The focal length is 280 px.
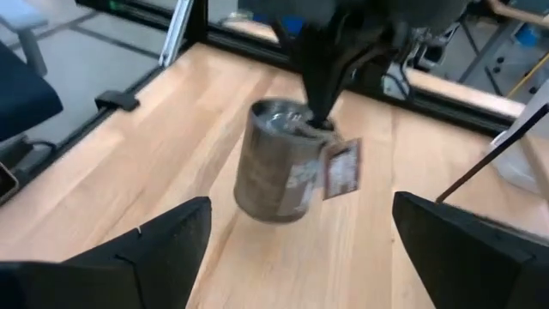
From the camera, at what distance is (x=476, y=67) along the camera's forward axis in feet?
7.247

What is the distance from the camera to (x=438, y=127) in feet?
1.734

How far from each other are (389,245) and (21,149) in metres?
0.434

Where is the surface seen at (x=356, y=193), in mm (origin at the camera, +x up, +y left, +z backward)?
(-50, -110, -384)

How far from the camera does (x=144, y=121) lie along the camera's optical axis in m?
0.407

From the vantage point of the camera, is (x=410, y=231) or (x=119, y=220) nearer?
(x=410, y=231)

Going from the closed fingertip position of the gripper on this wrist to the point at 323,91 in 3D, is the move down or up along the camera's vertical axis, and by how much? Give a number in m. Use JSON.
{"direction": "up", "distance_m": 0.074}

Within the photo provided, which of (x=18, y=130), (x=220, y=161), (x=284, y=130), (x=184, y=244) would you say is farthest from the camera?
(x=18, y=130)

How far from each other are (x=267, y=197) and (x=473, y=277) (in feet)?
0.559

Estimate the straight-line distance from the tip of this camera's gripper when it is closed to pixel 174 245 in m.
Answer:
0.052

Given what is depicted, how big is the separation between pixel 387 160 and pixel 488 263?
0.398 m

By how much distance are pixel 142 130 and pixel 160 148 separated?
0.152ft

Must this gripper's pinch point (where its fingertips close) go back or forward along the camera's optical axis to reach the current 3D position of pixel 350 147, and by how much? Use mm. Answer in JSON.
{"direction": "forward", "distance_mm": 105}

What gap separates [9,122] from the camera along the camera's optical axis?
790 mm

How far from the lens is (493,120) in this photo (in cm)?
54.3

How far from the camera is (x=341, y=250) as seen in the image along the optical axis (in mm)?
322

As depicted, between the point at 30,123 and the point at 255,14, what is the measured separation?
998 mm

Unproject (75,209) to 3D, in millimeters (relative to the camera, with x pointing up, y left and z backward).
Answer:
(-58, 219, -300)

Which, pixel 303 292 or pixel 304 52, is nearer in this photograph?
pixel 304 52

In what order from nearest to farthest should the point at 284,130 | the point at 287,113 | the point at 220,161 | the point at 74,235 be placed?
the point at 284,130
the point at 287,113
the point at 74,235
the point at 220,161

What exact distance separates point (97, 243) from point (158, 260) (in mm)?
271

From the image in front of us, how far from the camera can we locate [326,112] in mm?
248

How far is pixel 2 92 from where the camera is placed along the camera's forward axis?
2.636 feet

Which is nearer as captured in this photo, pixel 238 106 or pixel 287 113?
pixel 287 113

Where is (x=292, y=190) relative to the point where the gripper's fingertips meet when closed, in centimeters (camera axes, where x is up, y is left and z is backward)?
(-0.9, -0.3, -11.5)

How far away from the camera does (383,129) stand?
0.495m

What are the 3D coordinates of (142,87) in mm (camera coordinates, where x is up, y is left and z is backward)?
(114, 221, -457)
